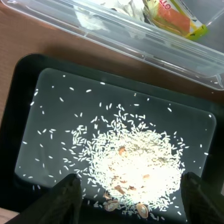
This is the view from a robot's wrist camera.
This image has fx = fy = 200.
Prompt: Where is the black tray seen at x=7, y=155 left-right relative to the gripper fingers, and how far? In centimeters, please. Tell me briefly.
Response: Looks like 15.5cm to the left.

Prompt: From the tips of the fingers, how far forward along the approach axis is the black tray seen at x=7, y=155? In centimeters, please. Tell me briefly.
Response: Approximately 13.5cm.

